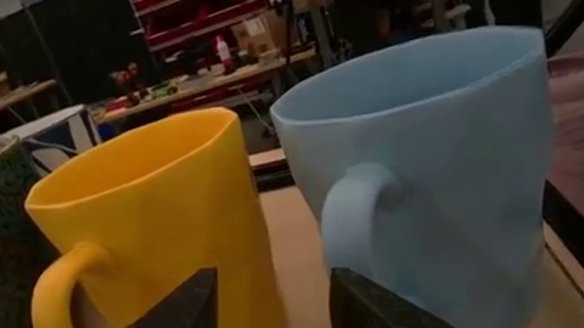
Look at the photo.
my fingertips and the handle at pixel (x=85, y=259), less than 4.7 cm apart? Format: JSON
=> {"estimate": false}
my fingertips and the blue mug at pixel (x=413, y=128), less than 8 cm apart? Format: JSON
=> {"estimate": true}
